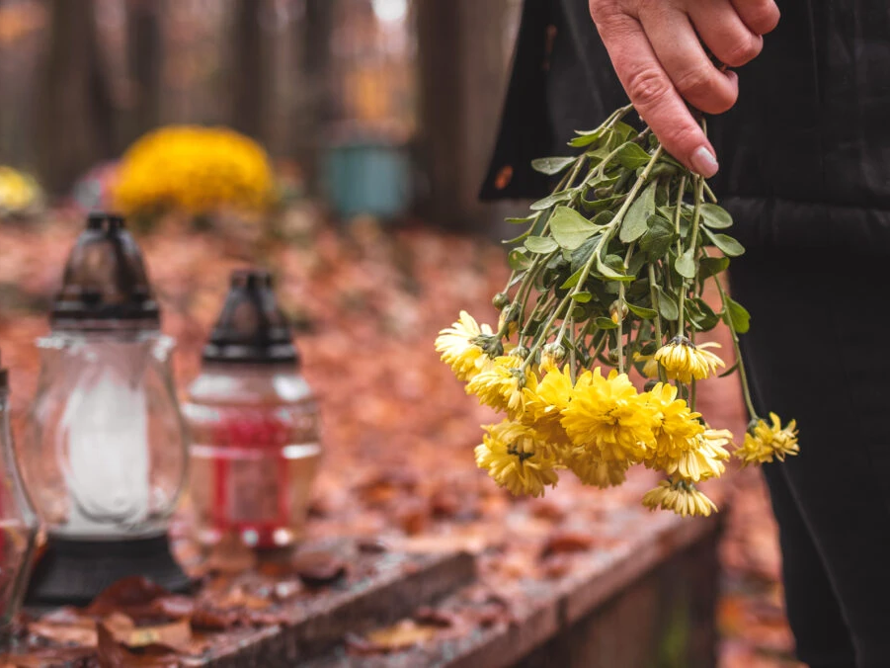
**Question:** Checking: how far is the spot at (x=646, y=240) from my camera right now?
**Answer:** 84.7 cm.

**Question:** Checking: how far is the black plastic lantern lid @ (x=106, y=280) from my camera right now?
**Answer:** 121.3 cm.

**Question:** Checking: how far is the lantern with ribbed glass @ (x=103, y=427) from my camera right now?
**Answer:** 123.3 cm.

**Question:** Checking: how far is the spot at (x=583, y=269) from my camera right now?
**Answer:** 83.0 cm.

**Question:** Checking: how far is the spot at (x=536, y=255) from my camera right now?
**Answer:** 85.6 cm.

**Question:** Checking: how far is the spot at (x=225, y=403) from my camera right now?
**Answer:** 137.1 cm.

